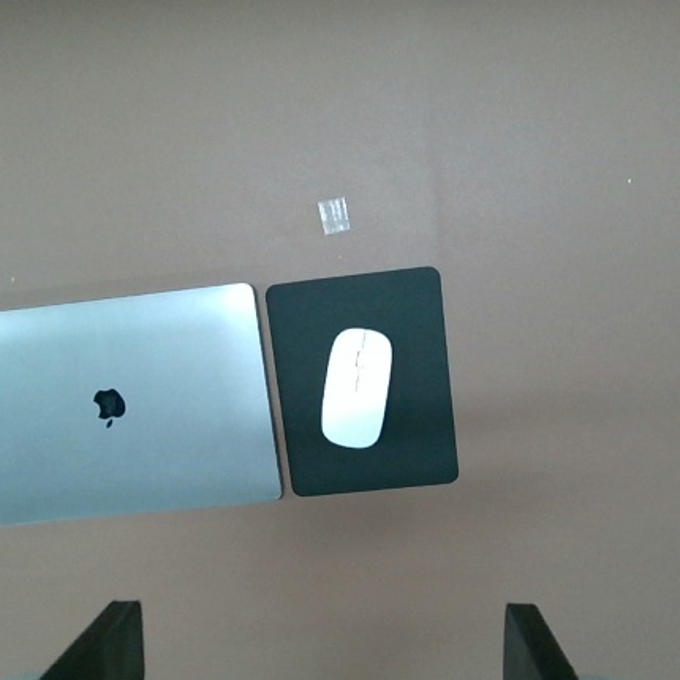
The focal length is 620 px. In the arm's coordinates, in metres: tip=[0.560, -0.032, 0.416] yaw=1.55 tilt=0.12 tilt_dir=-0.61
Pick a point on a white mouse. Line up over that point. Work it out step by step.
White mouse: pixel (356, 383)
Where the gripper would land: (381, 370)
Gap right in the picture ~ -0.024 m
Gap up in the picture ~ -0.012 m
Picture right, in the arm's axes = (cos(yaw), sin(yaw)) = (cos(1.55), sin(1.55)) = (0.021, 1.000)
Picture up, in the arm's axes = (-sin(yaw), cos(yaw)) = (-1.000, 0.021)
Move = gap right * picture right + gap up * picture up = -0.024 * (0.021, 1.000) + (-0.012) * (-1.000, 0.021) = (0.011, -0.024) m
Target = tip + move = (0.560, -0.032) + (0.011, -0.024) = (0.571, -0.056) m
Distance to move = sqrt(0.011**2 + (-0.024)**2) = 0.026 m
Lined up before the move (within 0.02 m)? 0.026 >= 0.02, so no
